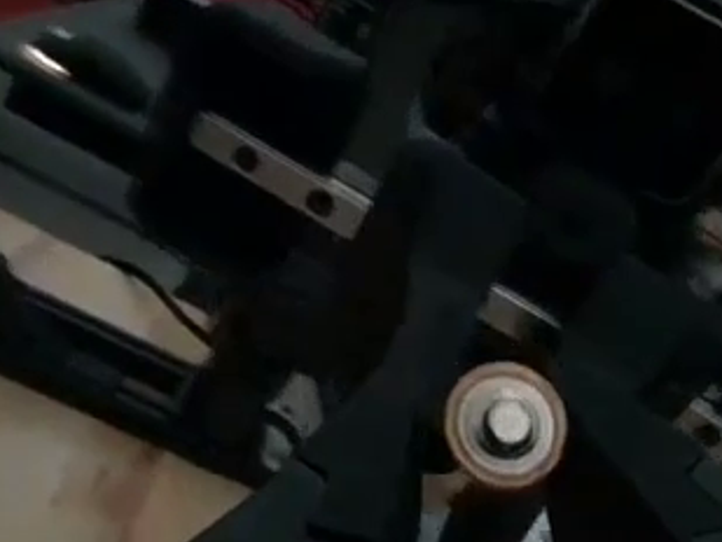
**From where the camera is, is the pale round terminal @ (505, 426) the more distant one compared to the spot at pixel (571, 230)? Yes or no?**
no

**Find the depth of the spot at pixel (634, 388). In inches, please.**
5.8 in from the camera.

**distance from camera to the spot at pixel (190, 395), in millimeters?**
About 496 mm.

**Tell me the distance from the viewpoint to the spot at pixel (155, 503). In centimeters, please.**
The camera is 44.4 cm from the spot at pixel (155, 503).

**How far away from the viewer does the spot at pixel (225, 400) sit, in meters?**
0.480 m.

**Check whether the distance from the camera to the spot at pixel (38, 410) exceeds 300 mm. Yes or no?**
yes

